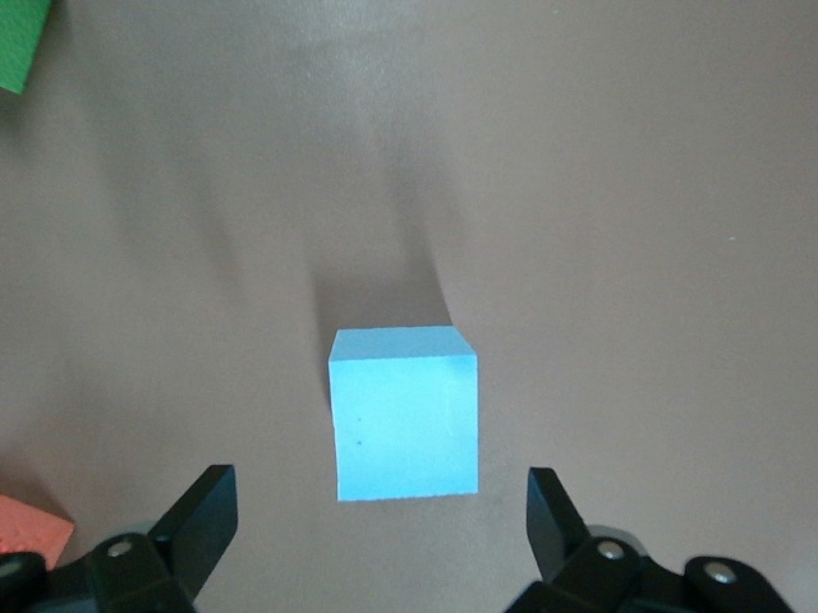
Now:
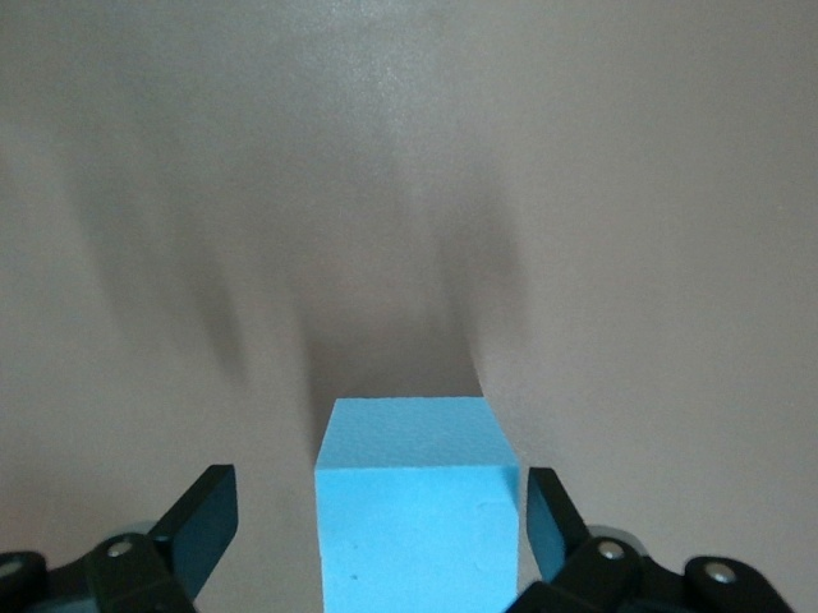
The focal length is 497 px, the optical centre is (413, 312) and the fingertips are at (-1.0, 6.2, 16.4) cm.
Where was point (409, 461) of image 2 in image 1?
[397, 356]
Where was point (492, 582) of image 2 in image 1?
[461, 446]
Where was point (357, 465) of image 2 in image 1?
[359, 357]
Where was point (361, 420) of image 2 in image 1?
[359, 339]
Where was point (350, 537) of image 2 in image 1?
[356, 412]
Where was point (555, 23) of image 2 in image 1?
[509, 38]
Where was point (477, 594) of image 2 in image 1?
[449, 455]
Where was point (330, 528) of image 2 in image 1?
[340, 406]
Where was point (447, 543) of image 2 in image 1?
[427, 415]
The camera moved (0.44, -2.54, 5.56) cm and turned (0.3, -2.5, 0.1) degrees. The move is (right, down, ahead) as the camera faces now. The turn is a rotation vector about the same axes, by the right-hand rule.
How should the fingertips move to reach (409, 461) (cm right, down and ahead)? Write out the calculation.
Same point in image 1: (397, 356)
Lens distortion: small
Corrected for the turn = (397, 356) rotated by (-0.3, 2.5, -0.1) degrees = (419, 359)
Shift in y = 359 - 461 = -102 px
Pixels from centre = 359 - 312 = 47 px
Depth = (focal length × move down - pixels from centre × move ahead) / shift = (497 × (-2.54) - 47 × 5.56) / (-102) = (-1262.38 - 261.32) / (-102) = -1523.7 / (-102) = 14.9 cm
Right of the camera = (x - centre x) × depth / focal length = (409 - 413) × 14.9 / 497 = -0.1 cm
Down from the camera = (y - centre y) × depth / focal length = (461 - 312) × 14.9 / 497 = 4.5 cm
From the fingertips = (right, down, depth) - fingertips = (-0.1, 4.5, 14.9) - (-1.0, 6.2, 16.4) = (0.9, -1.7, -1.5) cm
Between the fingers? no
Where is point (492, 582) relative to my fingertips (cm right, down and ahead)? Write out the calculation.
Same point in image 1: (461, 446)
Lens distortion: small
Corrected for the turn = (461, 446) rotated by (-0.3, 2.5, -0.1) degrees = (483, 449)
Shift in y = 449 - 582 = -133 px
Pixels from centre = 449 - 312 = 137 px
Depth = (focal length × move down - pixels from centre × move ahead) / shift = (497 × (-2.54) - 137 × 5.56) / (-133) = (-1262.38 - 761.72) / (-133) = -2024.1 / (-133) = 15.2 cm
Right of the camera ≈ 2.5 cm
Down from the camera ≈ 8.4 cm
From the fingertips = (right, down, depth) - fingertips = (2.5, 8.4, 15.2) - (-1.0, 6.2, 16.4) = (3.5, 2.2, -1.2) cm
Between the fingers? no
